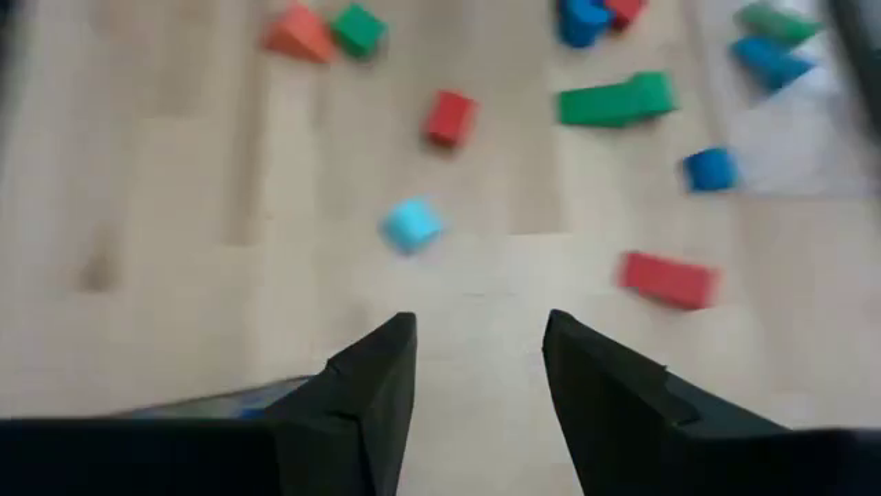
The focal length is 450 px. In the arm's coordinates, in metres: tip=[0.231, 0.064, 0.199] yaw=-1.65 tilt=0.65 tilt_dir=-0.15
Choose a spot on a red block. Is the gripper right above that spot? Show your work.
Red block: at (675, 281)
Spot straight below the gripper: (443, 364)
Gap right in the picture ~ 0.170 m
Gap up in the picture ~ 0.060 m
Picture right, in the arm's axes = (cos(yaw), sin(yaw)) = (cos(-1.65), sin(-1.65)) = (-0.079, -0.997)
Picture up, in the arm's axes = (-sin(yaw), cos(yaw)) = (0.997, -0.079)
Move = gap right * picture right + gap up * picture up = 0.170 * (-0.079, -0.997) + 0.060 * (0.997, -0.079) = (0.046, -0.174) m
Target = tip + move = (0.231, 0.064) + (0.046, -0.174) = (0.277, -0.110) m
Length of the move = sqrt(0.046**2 + (-0.174)**2) = 0.180 m
Lined up (within 0.02 m)? 0.180 >= 0.02, so no
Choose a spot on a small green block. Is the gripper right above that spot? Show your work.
Small green block: at (359, 29)
Spot straight below the gripper: (443, 364)
Gap right in the picture ~ -0.069 m
Gap up in the picture ~ 0.253 m
Picture right, in the arm's axes = (cos(yaw), sin(yaw)) = (cos(-1.65), sin(-1.65)) = (-0.079, -0.997)
Picture up, in the arm's axes = (-sin(yaw), cos(yaw)) = (0.997, -0.079)
Move = gap right * picture right + gap up * picture up = -0.069 * (-0.079, -0.997) + 0.253 * (0.997, -0.079) = (0.258, 0.049) m
Target = tip + move = (0.231, 0.064) + (0.258, 0.049) = (0.489, 0.113) m
Length of the move = sqrt(0.258**2 + 0.049**2) = 0.263 m
Lined up (within 0.02 m)? 0.263 >= 0.02, so no
